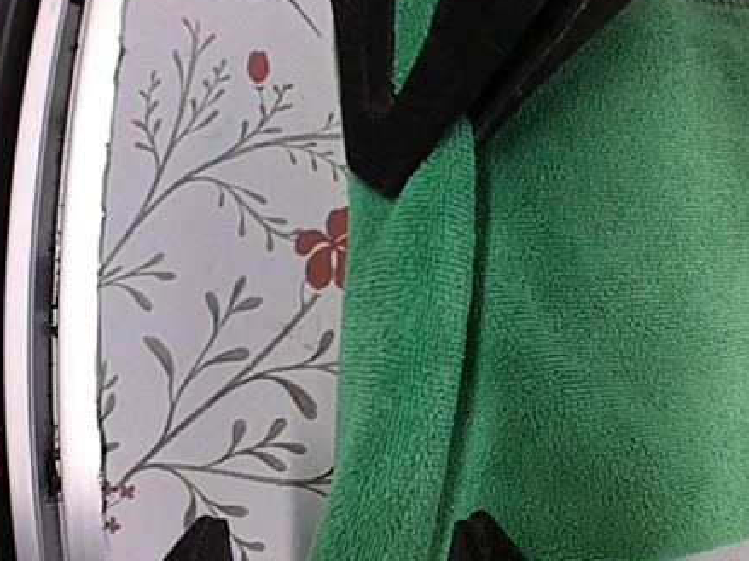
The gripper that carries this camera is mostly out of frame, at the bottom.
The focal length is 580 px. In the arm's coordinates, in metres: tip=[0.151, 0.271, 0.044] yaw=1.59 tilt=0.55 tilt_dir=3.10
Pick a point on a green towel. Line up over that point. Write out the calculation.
Green towel: pixel (609, 319)
Going straight down, the gripper lands at: (339, 518)
Error right in the picture ≈ 0.065 m
Error up in the picture ≈ 0.037 m
Picture right, in the arm's axes = (cos(yaw), sin(yaw)) = (cos(1.59), sin(1.59)) = (-0.019, 1.000)
Picture up, in the arm's axes = (-sin(yaw), cos(yaw)) = (-1.000, -0.019)
Move = error right × picture right + error up × picture up = 0.065 × (-0.019, 1.000) + 0.037 × (-1.000, -0.019) = (-0.038, 0.064) m
Goal = tip + move = (0.151, 0.271) + (-0.038, 0.064) = (0.113, 0.335) m
Distance to move = √((-0.038)² + 0.064²) = 0.074 m
Lined up to begin with (within 0.02 m)? 0.074 ≥ 0.02, so no
